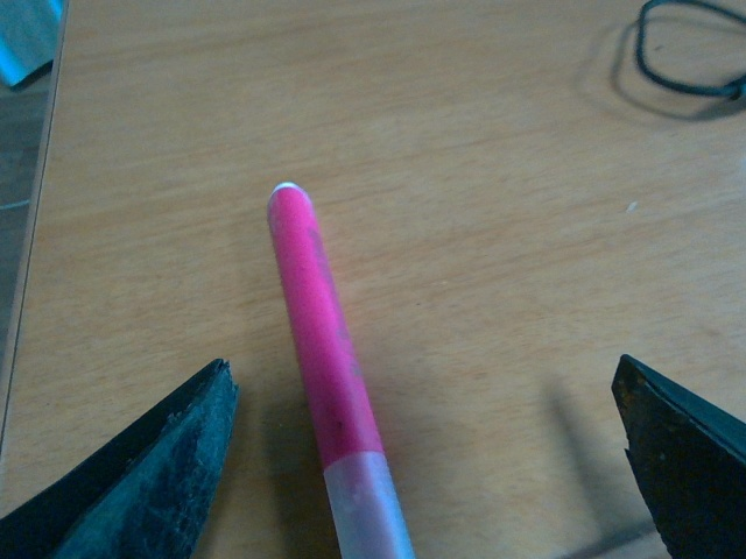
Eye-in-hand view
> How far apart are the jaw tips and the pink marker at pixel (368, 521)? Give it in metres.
About 0.03 metres.
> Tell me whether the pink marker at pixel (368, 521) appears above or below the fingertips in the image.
Below.
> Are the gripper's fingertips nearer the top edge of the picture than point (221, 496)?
Yes.
